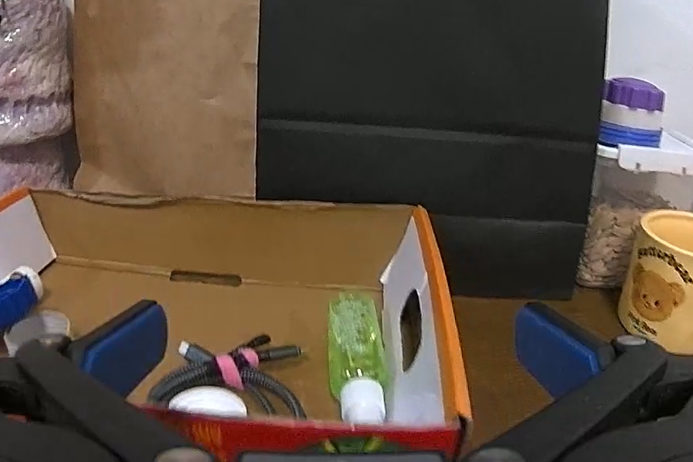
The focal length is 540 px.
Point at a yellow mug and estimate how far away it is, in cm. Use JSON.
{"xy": [691, 269], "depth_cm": 29.4}
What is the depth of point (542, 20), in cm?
34.3
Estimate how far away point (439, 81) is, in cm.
36.9
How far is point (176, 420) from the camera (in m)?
0.175
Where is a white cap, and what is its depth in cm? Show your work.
Position in the image: (363, 398)
Opposite edges: (339, 401), (384, 401)
Size in the image = 384 - 339 = 45 px
Real size ≈ 2.2 cm
Depth = focal length * real size / size in the image = 540 * 2.2 / 45 = 26.4 cm
